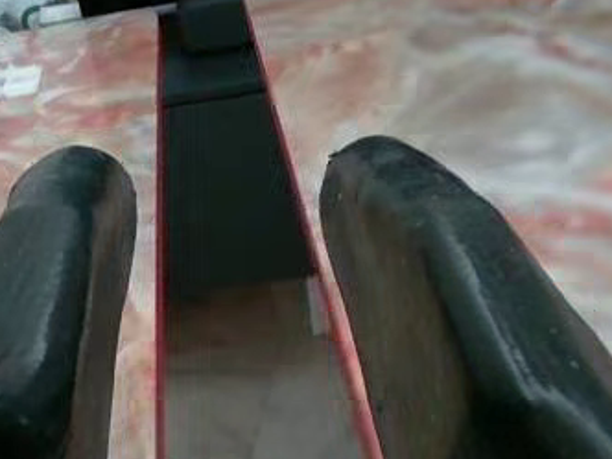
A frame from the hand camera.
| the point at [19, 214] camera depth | 7.4 centimetres. |
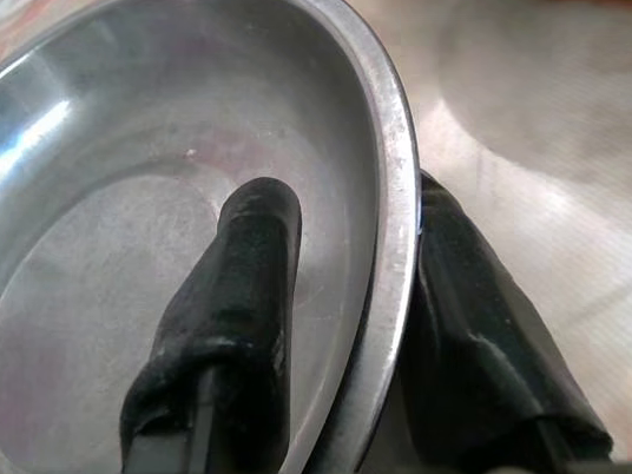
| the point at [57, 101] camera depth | 16.9 centimetres. |
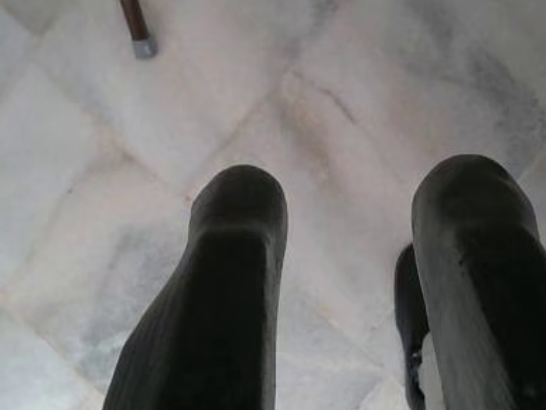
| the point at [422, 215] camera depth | 9.7 centimetres. |
